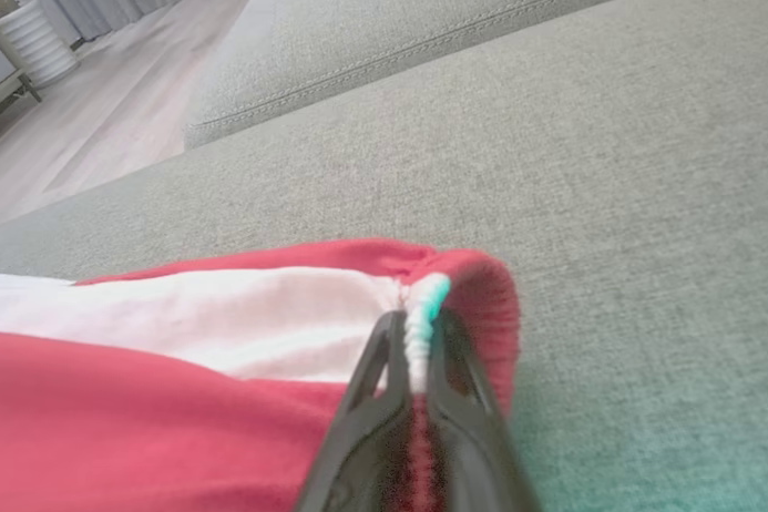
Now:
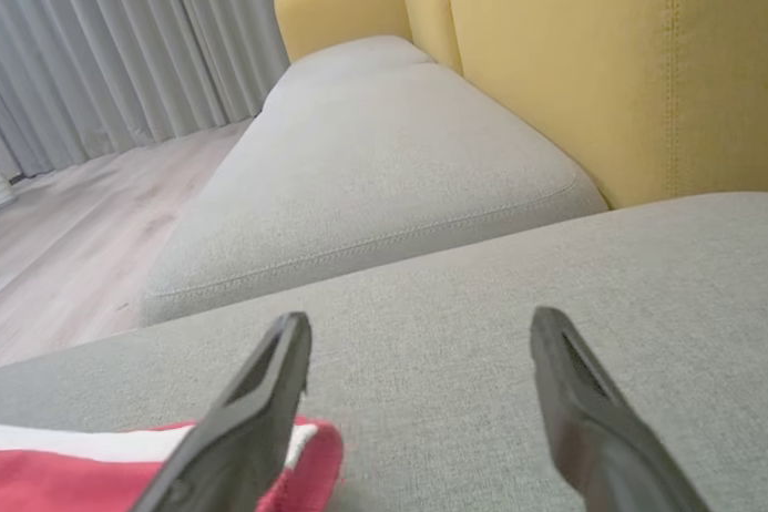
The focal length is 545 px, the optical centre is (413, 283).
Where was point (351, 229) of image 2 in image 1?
[439, 10]
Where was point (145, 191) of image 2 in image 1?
[201, 40]
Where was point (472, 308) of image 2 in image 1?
[684, 57]
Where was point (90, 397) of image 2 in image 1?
[95, 238]
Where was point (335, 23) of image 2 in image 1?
out of view
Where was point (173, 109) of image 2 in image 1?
out of view
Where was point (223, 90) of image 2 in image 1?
out of view
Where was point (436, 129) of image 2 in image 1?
out of view
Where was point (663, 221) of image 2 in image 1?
out of view
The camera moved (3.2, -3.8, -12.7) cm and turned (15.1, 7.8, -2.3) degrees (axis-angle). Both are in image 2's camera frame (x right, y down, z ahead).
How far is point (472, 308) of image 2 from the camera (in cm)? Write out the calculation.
In image 1: (684, 57)
Lens distortion: small
Corrected for the turn = (684, 57) rotated by (-15.1, -7.8, 2.3) degrees = (588, 228)
Parallax in x = 588 - 472 = 116 px
Pixels from centre = 588 - 413 = 175 px
Depth = (focal length * move right - pixels from centre * move ahead) / parallax = (545 * 3.2 - 175 * (-12.7)) / 116 = (1744 - (-2222.5)) / 116 = 3966.5 / 116 = 34.2 cm
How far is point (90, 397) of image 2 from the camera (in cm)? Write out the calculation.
In image 1: (95, 238)
Lens distortion: small
Corrected for the turn = (95, 238) rotated by (-15.1, -7.8, 2.3) degrees = (-19, 370)
Parallax in x = -19 - 90 = -109 px
Pixels from centre = -19 - 413 = -432 px
Depth = (focal length * move right - pixels from centre * move ahead) / parallax = (545 * 3.2 - (-432) * (-12.7)) / (-109) = (1744 - 5486.4) / (-109) = -3742.4 / (-109) = 34.3 cm
